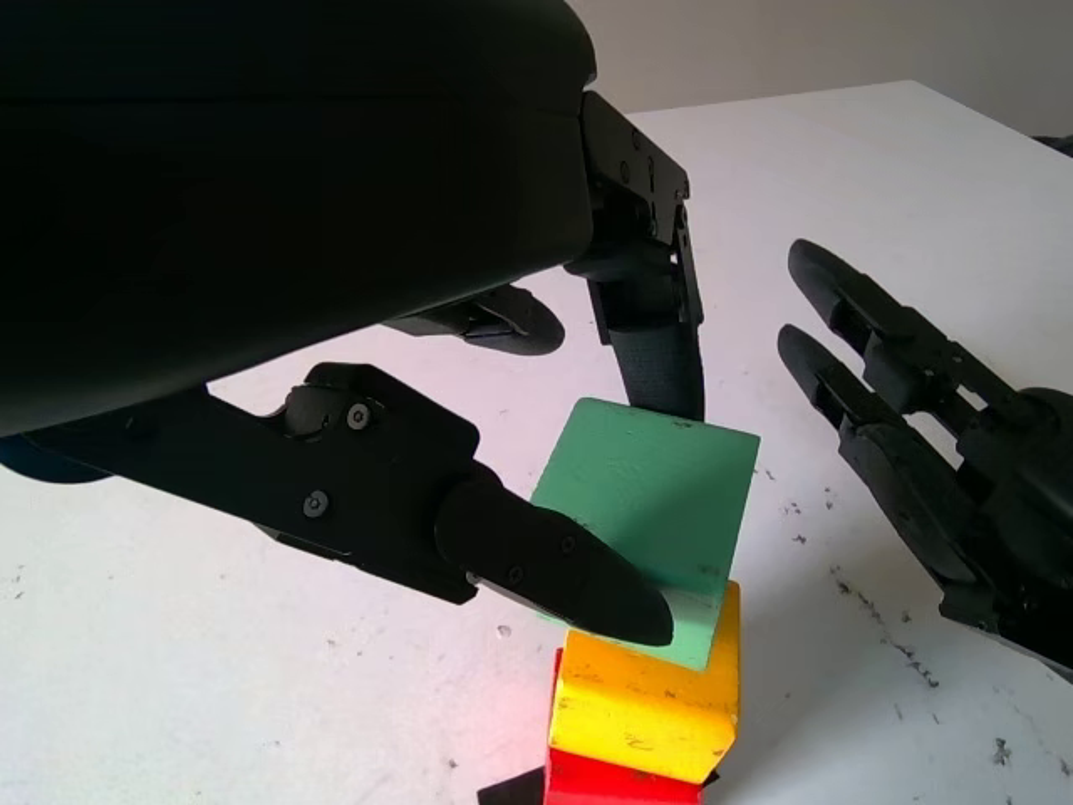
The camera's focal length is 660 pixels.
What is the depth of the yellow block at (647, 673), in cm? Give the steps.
Physical size ≈ 4.9 cm
Edges: (561, 663), (738, 685)
Apparent size = √((738 − 561)² + (685 − 663)²) = 178 px
Distance = focal length × physical size ÷ apparent size = 660 × 4.9 ÷ 178 = 18.2 cm
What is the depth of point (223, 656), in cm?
28.7
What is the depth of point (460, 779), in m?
0.251
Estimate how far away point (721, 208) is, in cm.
58.7
